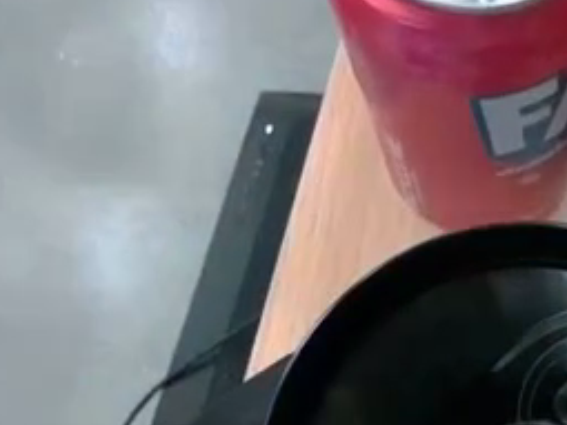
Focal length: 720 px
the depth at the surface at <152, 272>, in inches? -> approximately 54.9 in
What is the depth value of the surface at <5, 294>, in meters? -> approximately 1.460 m
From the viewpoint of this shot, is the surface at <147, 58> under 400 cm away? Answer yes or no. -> yes
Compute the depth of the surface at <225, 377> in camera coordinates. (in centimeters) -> approximately 74.7 cm
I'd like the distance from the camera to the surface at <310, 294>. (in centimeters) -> approximately 23.8 cm
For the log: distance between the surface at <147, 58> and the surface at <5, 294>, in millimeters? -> approximately 529 mm
